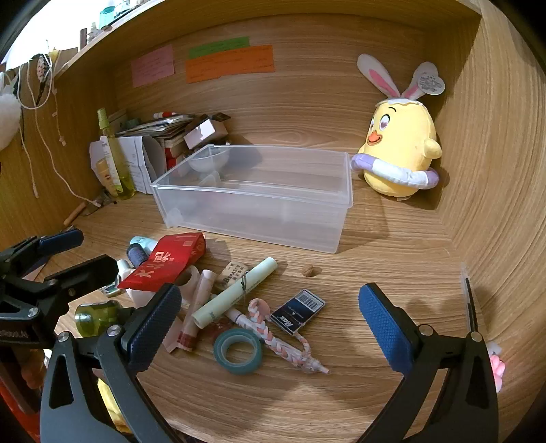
- Compare the depth of the spot at (x=332, y=165) and the spot at (x=312, y=109); which is closer to the camera? Format: JSON
- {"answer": "spot at (x=332, y=165)"}
- depth from camera for the spot at (x=357, y=273)
Measure in cm. Format: JSON
- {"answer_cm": 21.7}
- From the camera's point of view, is the spot at (x=269, y=389) or the spot at (x=178, y=100) farther away? Format: JSON
- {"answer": "spot at (x=178, y=100)"}
- Is the spot at (x=103, y=253) less than 45 centimetres out from the lens? Format: JSON
- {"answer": true}
- Tell me the distance between the spot at (x=299, y=396) and the spot at (x=178, y=100). Measure in cm. Format: JSON
- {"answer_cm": 57.9}
- I'd like the distance from the camera to the spot at (x=299, y=396). Measure in cm. Format: JSON
- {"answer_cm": 12.4}
